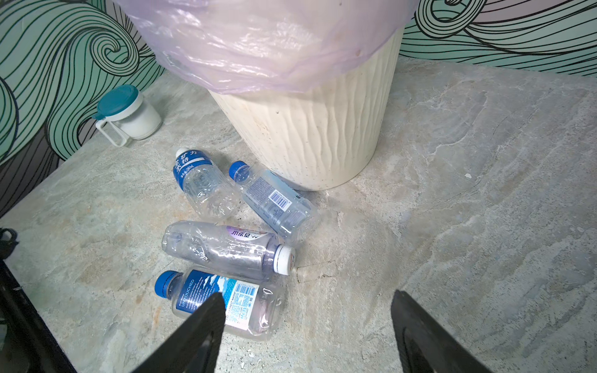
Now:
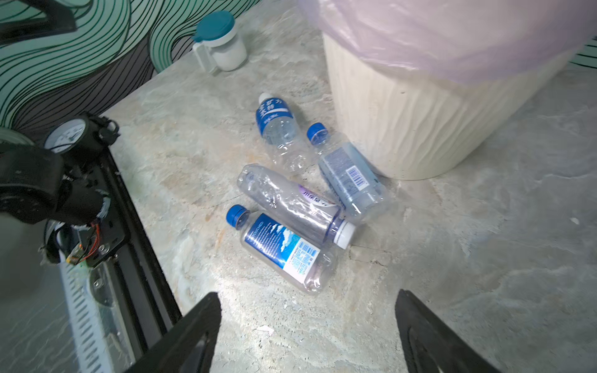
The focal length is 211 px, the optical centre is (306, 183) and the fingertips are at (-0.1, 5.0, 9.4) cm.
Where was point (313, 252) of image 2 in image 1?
[252, 291]
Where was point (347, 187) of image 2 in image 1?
[273, 212]
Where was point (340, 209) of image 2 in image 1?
[274, 236]
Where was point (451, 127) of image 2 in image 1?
[334, 130]
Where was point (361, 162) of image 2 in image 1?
[282, 185]
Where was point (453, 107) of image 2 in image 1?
[323, 113]
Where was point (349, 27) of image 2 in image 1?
[192, 70]
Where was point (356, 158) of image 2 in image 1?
[277, 182]
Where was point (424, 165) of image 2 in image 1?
[336, 169]
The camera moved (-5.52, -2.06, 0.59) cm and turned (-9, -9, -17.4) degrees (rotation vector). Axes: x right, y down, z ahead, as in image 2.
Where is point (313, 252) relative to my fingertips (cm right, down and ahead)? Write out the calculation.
Same point in image 1: (252, 291)
Lens distortion: small
With the camera's turn undone = (252, 291) rotated by (9, 9, 17.4) degrees = (266, 235)
Shift in x = 266 - 313 = -47 px
Pixels from centre = 266 - 306 = -40 px
Depth = (focal length × move right - pixels from centre × move ahead) / shift = (211 × (-5.52) - (-40) × 0.59) / (-47) = (-1164.72 - (-23.6)) / (-47) = -1141.12 / (-47) = 24.3 cm
Right of the camera ≈ 0.8 cm
Down from the camera ≈ 7.5 cm
From the fingertips = (right, down, depth) - fingertips = (0.8, 7.5, 24.3) - (-0.1, 5.0, 9.4) = (0.9, 2.5, 14.9) cm
Between the fingers? no
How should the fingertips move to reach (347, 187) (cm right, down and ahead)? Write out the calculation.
Same point in image 1: (273, 212)
Lens distortion: small
With the camera's turn undone = (273, 212) rotated by (9, 9, 17.4) degrees = (304, 173)
Shift in x = 304 - 347 = -43 px
Pixels from centre = 304 - 306 = -2 px
Depth = (focal length × move right - pixels from centre × move ahead) / shift = (211 × (-5.52) - (-2) × 0.59) / (-43) = (-1164.72 - (-1.18)) / (-43) = -1163.54 / (-43) = 27.1 cm
Right of the camera = (x - centre x) × depth / focal length = (347 - 306) × 27.1 / 211 = 5.3 cm
Down from the camera = (y - centre y) × depth / focal length = (187 - 183) × 27.1 / 211 = 0.5 cm
From the fingertips = (right, down, depth) - fingertips = (5.3, 0.5, 27.1) - (-0.1, 5.0, 9.4) = (5.4, -4.5, 17.7) cm
Between the fingers? no
